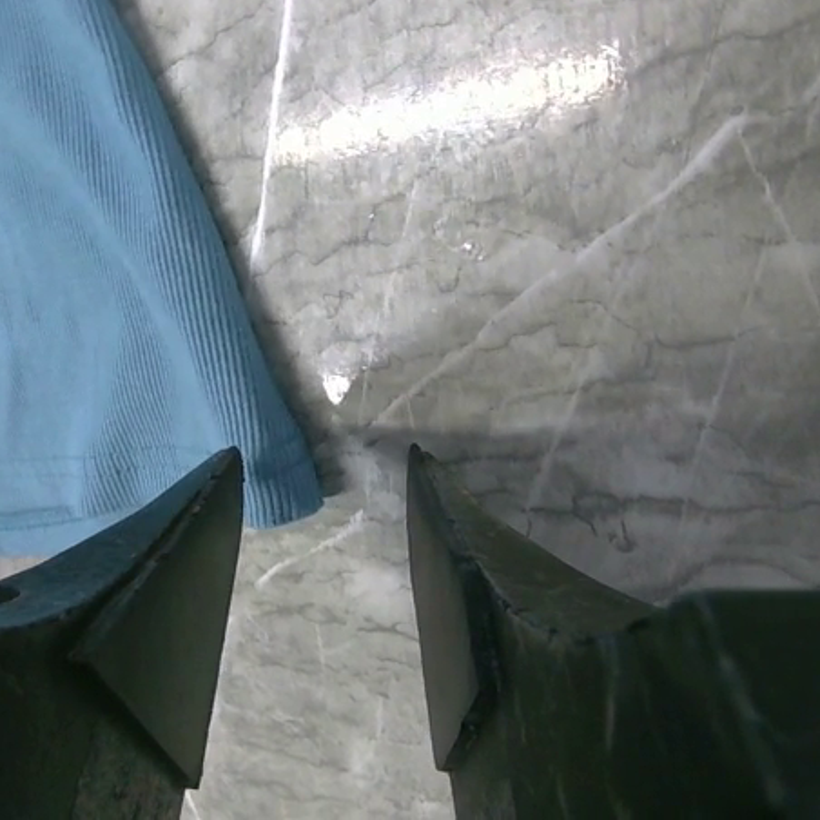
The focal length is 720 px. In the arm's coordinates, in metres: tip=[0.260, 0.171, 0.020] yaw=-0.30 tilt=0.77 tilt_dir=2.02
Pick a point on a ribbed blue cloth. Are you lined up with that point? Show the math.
Ribbed blue cloth: at (4, 343)
Spot straight below the gripper: (355, 448)
Offset right in the image ≈ -0.126 m
Offset up in the image ≈ 0.005 m
Image right, in the arm's axes = (cos(yaw), sin(yaw)) = (cos(-0.30), sin(-0.30)) = (0.955, -0.296)
Image up, in the arm's axes = (-sin(yaw), cos(yaw)) = (0.296, 0.955)
Move = offset right * image right + offset up * image up = -0.126 * (0.955, -0.296) + 0.005 * (0.296, 0.955) = (-0.119, 0.042) m
Target = tip + move = (0.260, 0.171) + (-0.119, 0.042) = (0.141, 0.213) m
Distance to move = sqrt((-0.119)^2 + 0.042^2) = 0.126 m
Lined up (within 0.02 m)? 0.126 >= 0.02, so no
